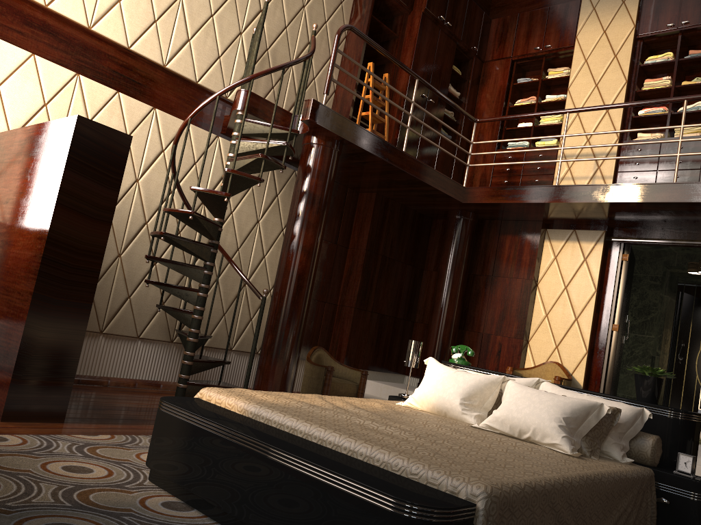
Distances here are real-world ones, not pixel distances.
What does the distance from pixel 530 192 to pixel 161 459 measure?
4.27 meters

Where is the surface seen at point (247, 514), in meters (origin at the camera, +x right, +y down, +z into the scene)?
(-0.33, 0.82, 1.96)

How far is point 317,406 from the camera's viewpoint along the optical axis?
2616mm

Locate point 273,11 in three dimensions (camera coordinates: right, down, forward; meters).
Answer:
(-0.69, -2.26, 5.47)

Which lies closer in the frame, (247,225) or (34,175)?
(34,175)

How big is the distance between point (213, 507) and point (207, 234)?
8.53 ft

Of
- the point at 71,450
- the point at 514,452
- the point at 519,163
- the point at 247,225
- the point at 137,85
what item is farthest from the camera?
the point at 519,163

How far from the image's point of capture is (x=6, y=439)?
2604mm

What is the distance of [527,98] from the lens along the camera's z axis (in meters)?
7.12

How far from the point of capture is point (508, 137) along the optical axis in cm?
701

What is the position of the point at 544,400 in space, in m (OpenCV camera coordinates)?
(0.92, 0.66, 2.88)

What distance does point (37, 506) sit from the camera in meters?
1.93

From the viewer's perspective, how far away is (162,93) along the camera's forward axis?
4.83m

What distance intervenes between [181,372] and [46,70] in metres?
2.27

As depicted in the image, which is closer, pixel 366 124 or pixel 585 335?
pixel 585 335

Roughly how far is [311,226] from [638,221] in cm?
300

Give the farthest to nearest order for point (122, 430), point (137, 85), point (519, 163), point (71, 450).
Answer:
point (519, 163) → point (137, 85) → point (122, 430) → point (71, 450)

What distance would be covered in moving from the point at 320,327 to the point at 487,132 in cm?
297

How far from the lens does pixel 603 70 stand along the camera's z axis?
243 inches

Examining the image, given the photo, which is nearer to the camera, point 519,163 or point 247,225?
point 247,225

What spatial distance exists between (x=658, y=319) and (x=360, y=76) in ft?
14.1

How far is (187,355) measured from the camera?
4.39 metres

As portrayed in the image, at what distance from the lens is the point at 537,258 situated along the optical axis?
6119mm
